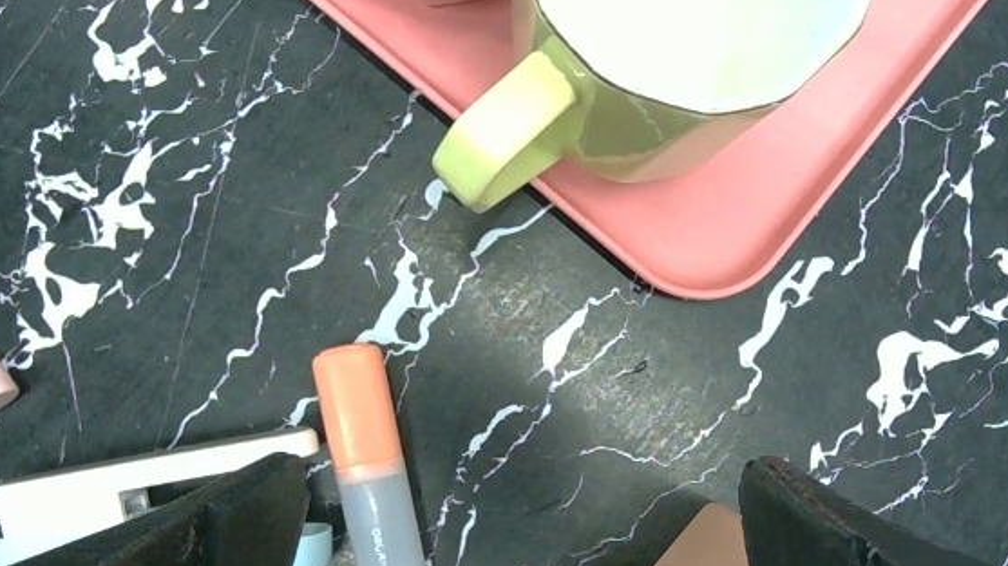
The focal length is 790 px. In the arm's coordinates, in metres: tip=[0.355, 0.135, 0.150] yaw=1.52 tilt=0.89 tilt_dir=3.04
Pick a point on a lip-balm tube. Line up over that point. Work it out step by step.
Lip-balm tube: at (346, 366)
Going straight down, the gripper lands at: (506, 433)
Gap right in the picture ≈ -0.053 m
Gap up in the picture ≈ 0.024 m
Picture right, in the arm's axes = (cos(yaw), sin(yaw)) = (cos(1.52), sin(1.52)) = (0.051, 0.999)
Picture up, in the arm's axes = (-sin(yaw), cos(yaw)) = (-0.999, 0.051)
Move = gap right × picture right + gap up × picture up = -0.053 × (0.051, 0.999) + 0.024 × (-0.999, 0.051) = (-0.027, -0.052) m
Goal = tip + move = (0.355, 0.135) + (-0.027, -0.052) = (0.328, 0.083) m
Length of the move = √((-0.027)² + (-0.052)²) = 0.059 m
Lined up to begin with (within 0.02 m)? 0.059 ≥ 0.02, so no
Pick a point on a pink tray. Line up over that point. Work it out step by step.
Pink tray: at (703, 226)
Going straight down, the gripper lands at: (506, 433)
Gap right in the picture ≈ 0.071 m
Gap up in the picture ≈ 0.075 m
Picture right, in the arm's axes = (cos(yaw), sin(yaw)) = (cos(1.52), sin(1.52)) = (0.051, 0.999)
Picture up, in the arm's axes = (-sin(yaw), cos(yaw)) = (-0.999, 0.051)
Move = gap right × picture right + gap up × picture up = 0.071 × (0.051, 0.999) + 0.075 × (-0.999, 0.051) = (-0.071, 0.075) m
Goal = tip + move = (0.355, 0.135) + (-0.071, 0.075) = (0.284, 0.210) m
Length of the move = √((-0.071)² + 0.075²) = 0.103 m
Lined up to begin with (within 0.02 m)? 0.103 ≥ 0.02, so no
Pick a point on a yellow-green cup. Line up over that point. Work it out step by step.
Yellow-green cup: at (677, 28)
Going straight down, the gripper lands at: (506, 433)
Gap right in the picture ≈ 0.036 m
Gap up in the picture ≈ 0.096 m
Picture right, in the arm's axes = (cos(yaw), sin(yaw)) = (cos(1.52), sin(1.52)) = (0.051, 0.999)
Picture up, in the arm's axes = (-sin(yaw), cos(yaw)) = (-0.999, 0.051)
Move = gap right × picture right + gap up × picture up = 0.036 × (0.051, 0.999) + 0.096 × (-0.999, 0.051) = (-0.094, 0.041) m
Goal = tip + move = (0.355, 0.135) + (-0.094, 0.041) = (0.261, 0.176) m
Length of the move = √((-0.094)² + 0.041²) = 0.103 m
Lined up to begin with (within 0.02 m)? 0.103 ≥ 0.02, so no
